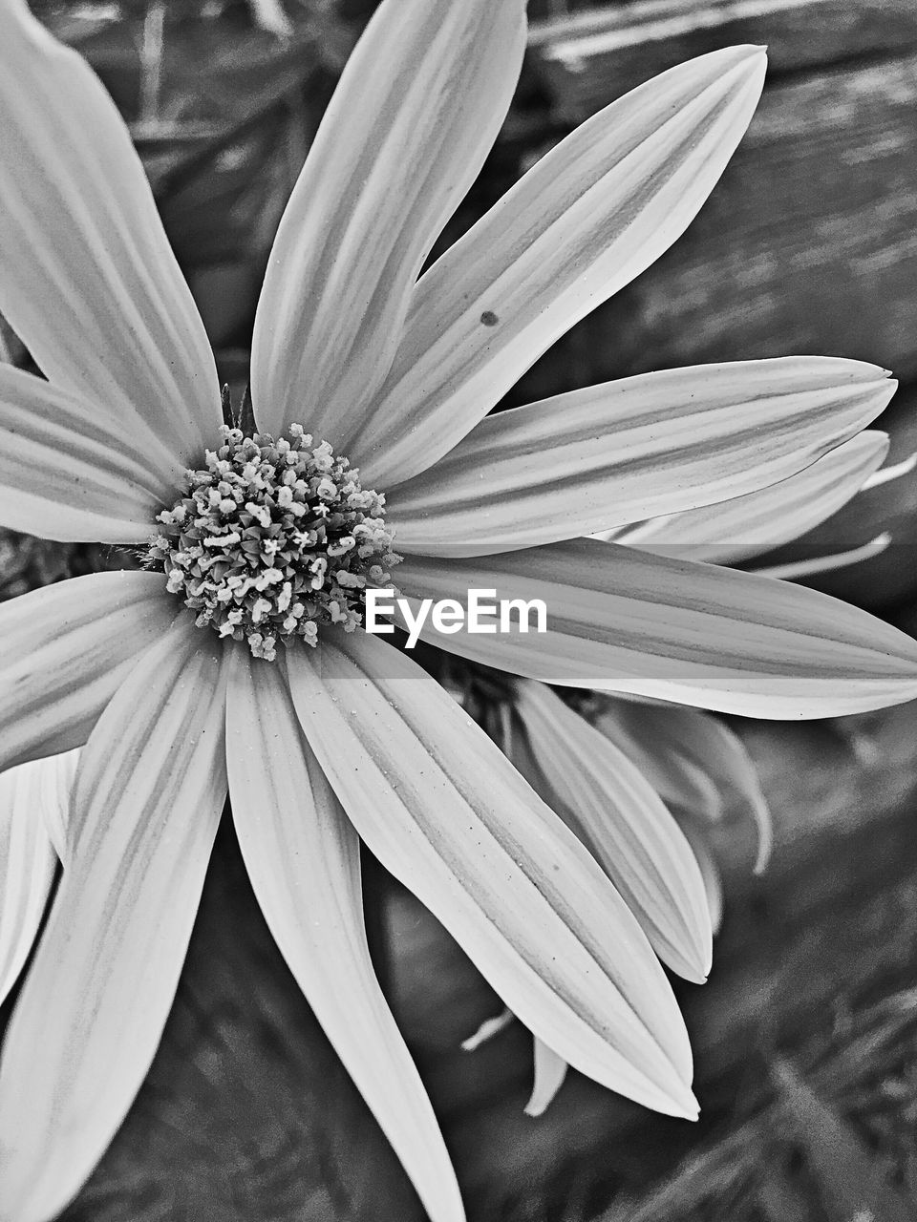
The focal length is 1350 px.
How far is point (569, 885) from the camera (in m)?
0.082
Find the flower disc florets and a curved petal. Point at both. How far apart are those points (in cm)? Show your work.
Flower disc florets: at (273, 541), depth ≈ 8.3 cm
Curved petal: at (632, 452), depth ≈ 8.4 cm
Difference across the image ≈ 2.3 cm
Depth difference = 8.4 − 8.3 = 0.1 cm
Straight-line distance = √(difference across the image² + depth difference²) = √(2.3² + 0.1²) = 2.3 cm
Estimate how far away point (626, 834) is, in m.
0.095
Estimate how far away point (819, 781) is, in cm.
11.1
